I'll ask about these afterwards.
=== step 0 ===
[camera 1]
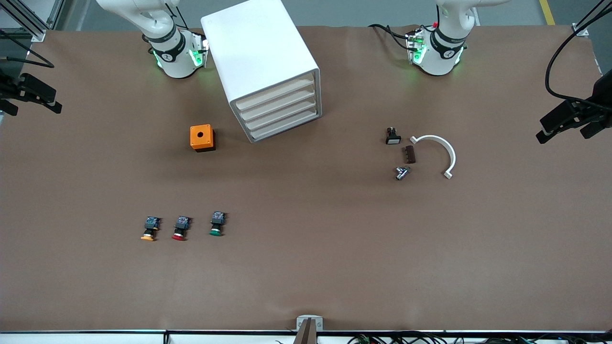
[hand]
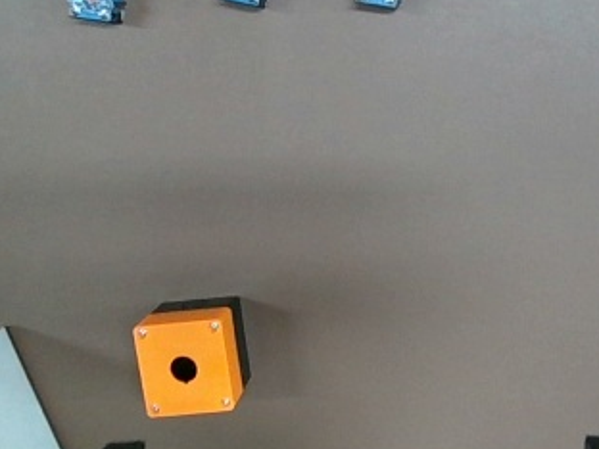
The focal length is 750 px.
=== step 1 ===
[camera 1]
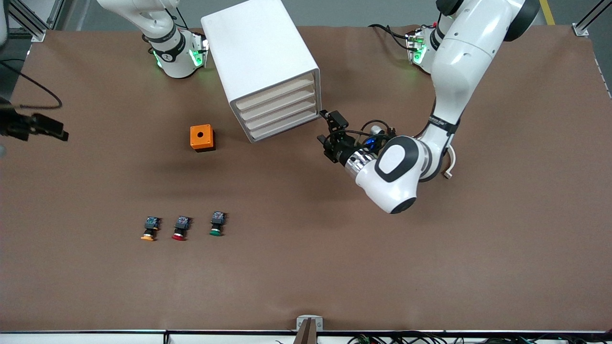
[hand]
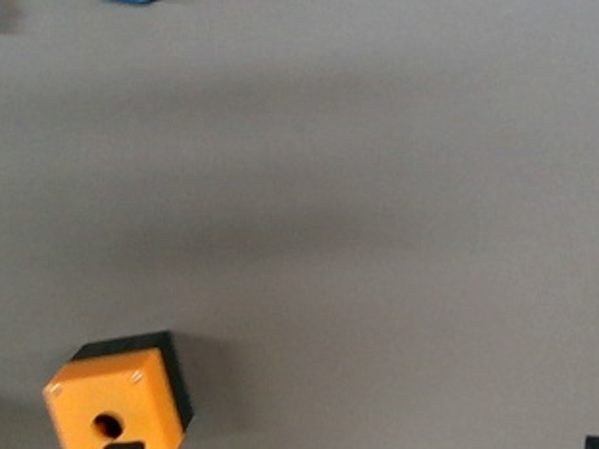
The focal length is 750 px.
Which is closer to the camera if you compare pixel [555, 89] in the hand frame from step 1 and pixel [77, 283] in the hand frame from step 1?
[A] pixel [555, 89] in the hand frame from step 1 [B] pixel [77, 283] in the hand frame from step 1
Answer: [A] pixel [555, 89] in the hand frame from step 1
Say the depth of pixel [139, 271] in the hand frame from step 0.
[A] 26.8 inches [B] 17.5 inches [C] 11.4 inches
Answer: [A] 26.8 inches
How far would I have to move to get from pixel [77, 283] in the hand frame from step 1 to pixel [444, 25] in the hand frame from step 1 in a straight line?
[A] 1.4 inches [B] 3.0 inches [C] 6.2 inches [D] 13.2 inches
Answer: [D] 13.2 inches
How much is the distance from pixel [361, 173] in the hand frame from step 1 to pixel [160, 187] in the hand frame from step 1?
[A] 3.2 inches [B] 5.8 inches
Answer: [B] 5.8 inches
